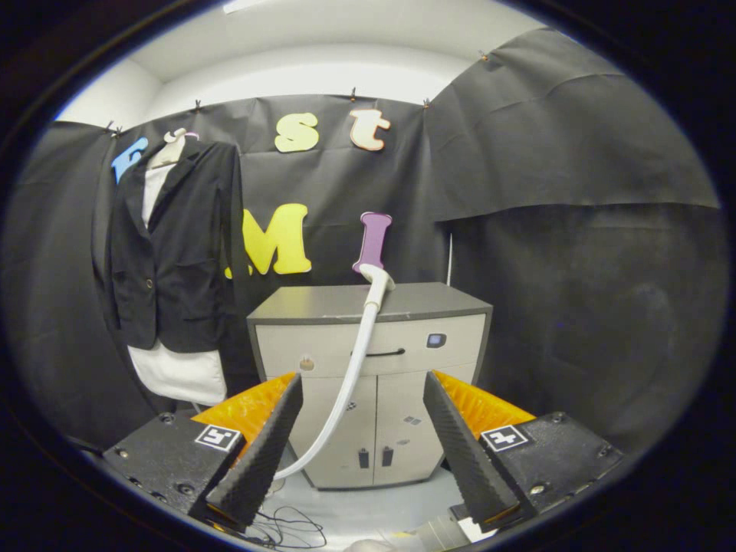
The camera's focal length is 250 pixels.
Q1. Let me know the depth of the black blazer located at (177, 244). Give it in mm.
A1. That's 455 mm.

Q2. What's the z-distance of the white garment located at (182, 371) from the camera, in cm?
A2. 47.7 cm from the camera.

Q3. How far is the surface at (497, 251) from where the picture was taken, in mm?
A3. I'd estimate 727 mm.

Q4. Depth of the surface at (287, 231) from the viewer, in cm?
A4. I'd say 93.3 cm.

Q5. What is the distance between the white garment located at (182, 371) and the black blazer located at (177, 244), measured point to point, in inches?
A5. 15.3 in or so.

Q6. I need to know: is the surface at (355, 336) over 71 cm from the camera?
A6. No.

